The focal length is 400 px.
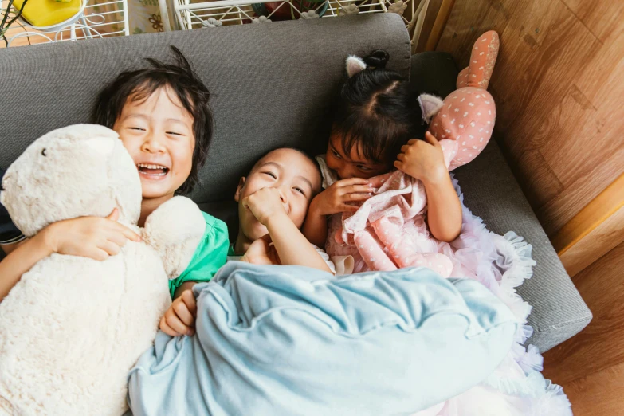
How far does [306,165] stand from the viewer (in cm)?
108

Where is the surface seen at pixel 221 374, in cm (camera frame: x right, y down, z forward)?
(-14, 25, 60)

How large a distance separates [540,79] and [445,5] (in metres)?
0.50

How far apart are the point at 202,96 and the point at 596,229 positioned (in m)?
0.96

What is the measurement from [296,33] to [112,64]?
0.46 metres

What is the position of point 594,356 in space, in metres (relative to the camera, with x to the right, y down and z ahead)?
(0.80, 0.42, 1.14)

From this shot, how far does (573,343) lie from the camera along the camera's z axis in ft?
3.97

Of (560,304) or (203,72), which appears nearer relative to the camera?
(560,304)

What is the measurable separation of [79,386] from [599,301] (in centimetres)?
123

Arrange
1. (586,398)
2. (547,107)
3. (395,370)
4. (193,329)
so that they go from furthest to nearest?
1. (586,398)
2. (547,107)
3. (193,329)
4. (395,370)

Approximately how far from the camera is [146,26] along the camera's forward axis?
192cm

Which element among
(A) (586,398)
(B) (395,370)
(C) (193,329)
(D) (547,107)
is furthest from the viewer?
(A) (586,398)

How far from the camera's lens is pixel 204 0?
1.76 metres

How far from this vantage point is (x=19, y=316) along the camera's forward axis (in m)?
0.59

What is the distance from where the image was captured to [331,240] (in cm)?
108

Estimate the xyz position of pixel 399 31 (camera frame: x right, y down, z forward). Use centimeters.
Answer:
(23, -47, 106)

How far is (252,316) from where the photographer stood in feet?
2.02

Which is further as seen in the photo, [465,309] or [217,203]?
[217,203]

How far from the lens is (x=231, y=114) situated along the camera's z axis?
1.06 meters

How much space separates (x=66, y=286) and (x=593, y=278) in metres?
1.24

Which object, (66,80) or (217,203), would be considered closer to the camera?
(66,80)

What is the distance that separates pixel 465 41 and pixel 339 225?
0.68m

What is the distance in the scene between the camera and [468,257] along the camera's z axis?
3.02ft
